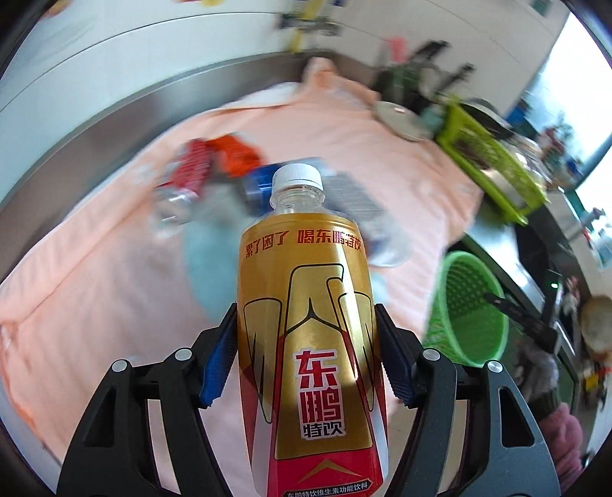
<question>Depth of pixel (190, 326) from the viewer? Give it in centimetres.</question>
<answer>Approx. 21.9 centimetres.</answer>
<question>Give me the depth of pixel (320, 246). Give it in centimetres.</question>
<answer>Approx. 9.5 centimetres.</answer>
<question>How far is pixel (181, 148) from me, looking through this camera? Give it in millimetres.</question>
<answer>Approx. 263 millimetres.</answer>
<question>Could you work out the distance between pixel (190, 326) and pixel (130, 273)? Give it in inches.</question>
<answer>Approx. 4.0 inches.</answer>
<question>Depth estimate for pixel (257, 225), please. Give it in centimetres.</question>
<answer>Approx. 10.3 centimetres.</answer>
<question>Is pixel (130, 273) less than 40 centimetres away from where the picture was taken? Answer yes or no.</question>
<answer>Yes.</answer>
